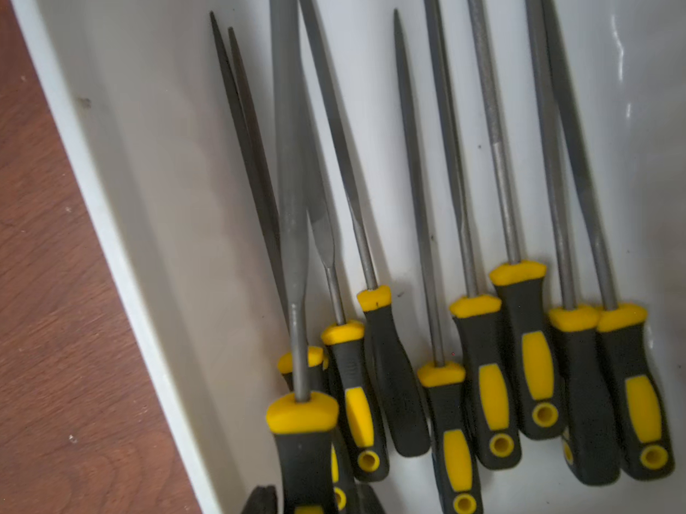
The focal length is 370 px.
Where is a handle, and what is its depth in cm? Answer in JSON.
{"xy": [646, 450], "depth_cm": 12.7}
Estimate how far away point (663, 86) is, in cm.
11.0
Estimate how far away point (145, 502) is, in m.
0.184
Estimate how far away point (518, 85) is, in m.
0.121
